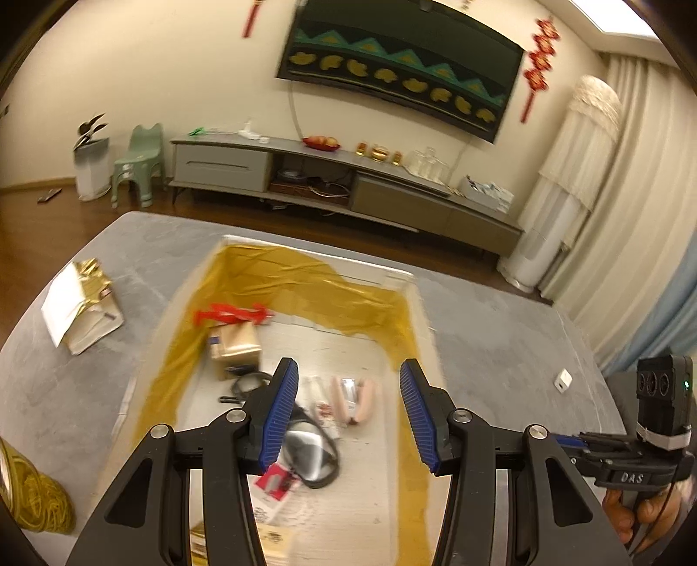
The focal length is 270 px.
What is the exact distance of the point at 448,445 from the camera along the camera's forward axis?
6.7cm

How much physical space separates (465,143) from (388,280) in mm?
1716

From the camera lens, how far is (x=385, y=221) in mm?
1491

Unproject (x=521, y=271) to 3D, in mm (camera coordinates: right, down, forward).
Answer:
(1257, -174, 1645)

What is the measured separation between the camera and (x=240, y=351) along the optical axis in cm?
25.4

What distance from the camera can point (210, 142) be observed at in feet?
3.781

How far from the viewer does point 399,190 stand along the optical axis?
136.0 cm

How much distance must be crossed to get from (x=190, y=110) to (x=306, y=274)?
5.990 feet

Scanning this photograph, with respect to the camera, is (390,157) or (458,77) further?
(390,157)

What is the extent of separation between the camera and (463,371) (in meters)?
0.373

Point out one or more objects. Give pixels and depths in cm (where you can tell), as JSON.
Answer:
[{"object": "torn gold-and-white packet", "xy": [81, 309]}, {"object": "grey table", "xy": [500, 348], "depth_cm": 43.5}, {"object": "small white plug", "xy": [563, 380], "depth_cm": 37.9}, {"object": "red ribbon", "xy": [233, 315], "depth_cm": 27.0}, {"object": "gold jar", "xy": [31, 492]}, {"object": "white box", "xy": [424, 314]}]

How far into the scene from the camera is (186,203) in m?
1.454

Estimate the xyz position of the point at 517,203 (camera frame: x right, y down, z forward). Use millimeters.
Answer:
(1344, -729, 1725)

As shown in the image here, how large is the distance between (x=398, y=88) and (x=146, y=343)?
1.646 meters

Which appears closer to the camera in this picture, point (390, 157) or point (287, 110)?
point (287, 110)

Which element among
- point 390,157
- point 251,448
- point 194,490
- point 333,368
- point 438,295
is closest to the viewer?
point 251,448

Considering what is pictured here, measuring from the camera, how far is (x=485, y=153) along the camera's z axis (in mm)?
1509

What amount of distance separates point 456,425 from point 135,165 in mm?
1902
